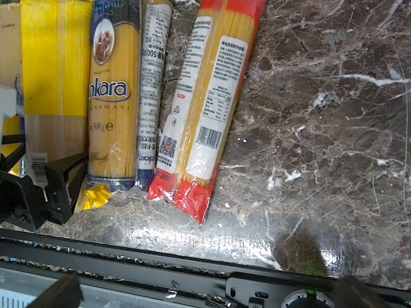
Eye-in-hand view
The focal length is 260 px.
> distance gripper fingertips→the Ankara packet at column 114, row 85? No need to be exact.
Approximately 275 millimeters.
> How much approach distance remains between the fingertips and the yellow packet at column 55, row 54? No need to be exact.
Looks like 282 millimeters.
> From the wrist camera's point of view, how high or low is the yellow packet at column 55, row 54 relative to the gripper's aim? No need to be exact.
Should be 37 millimeters up.
> How far do the fingertips need to slide left or right to match up with the yellow packet at column 55, row 54? No need to be exact.
188 millimeters to the left, approximately.
